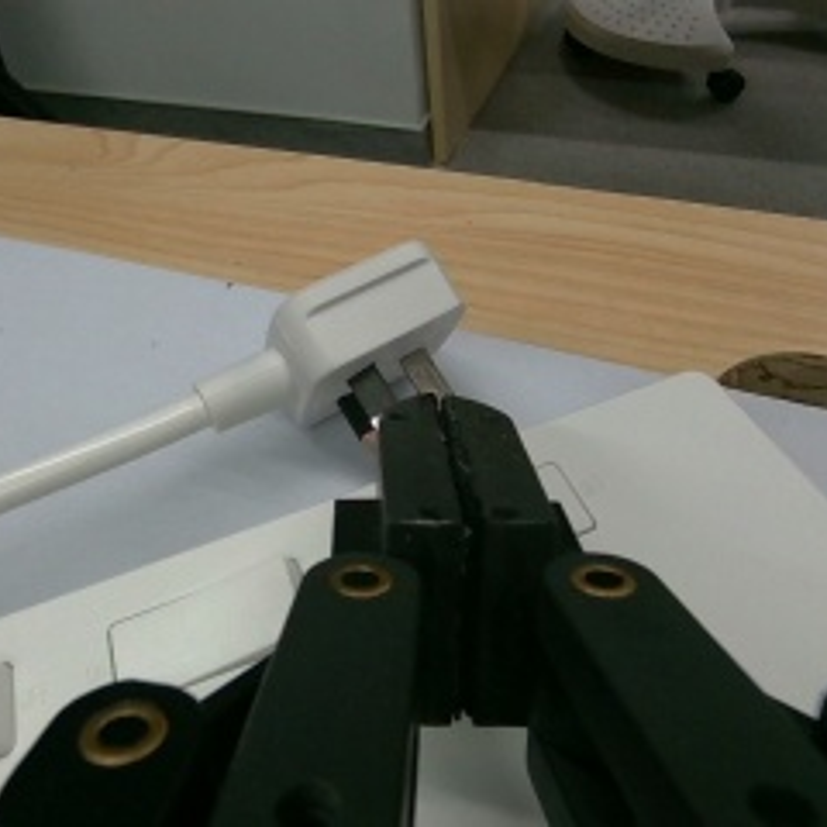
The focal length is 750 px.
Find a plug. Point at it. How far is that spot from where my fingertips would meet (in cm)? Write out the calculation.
Where the fingertips would meet: pixel (433, 456), depth ≈ 11.2 cm
Plug: pixel (377, 311), depth ≈ 13.9 cm
Ahead = object depth - fingertip depth = 13.9 - 11.2 = 2.7 cm
Right of the fingertips ≈ -0.8 cm
Down from the fingertips ≈ -2.5 cm
Straight-line distance = sqrt(ahead^2 + right^2 + down^2) = sqrt(2.7^2 + (-0.8)^2 + (-2.5)^2) = 3.8 cm
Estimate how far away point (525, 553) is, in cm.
7.4
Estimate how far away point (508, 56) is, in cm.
156.8
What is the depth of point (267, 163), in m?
0.287
